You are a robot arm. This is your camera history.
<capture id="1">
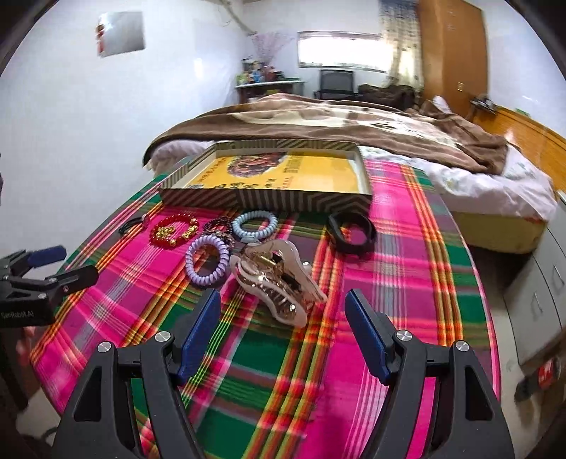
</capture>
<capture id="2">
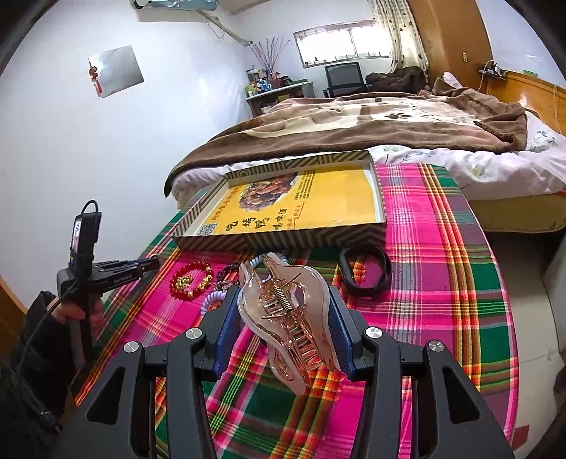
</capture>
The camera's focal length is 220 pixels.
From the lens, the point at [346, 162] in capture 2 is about 0.402 meters away.
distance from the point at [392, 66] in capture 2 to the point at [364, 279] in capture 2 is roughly 2.734 meters
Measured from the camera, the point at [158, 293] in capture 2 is 0.286 meters away.
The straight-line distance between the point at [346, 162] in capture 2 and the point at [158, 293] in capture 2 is 0.409 meters.
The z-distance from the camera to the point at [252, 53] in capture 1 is 2.101 meters.
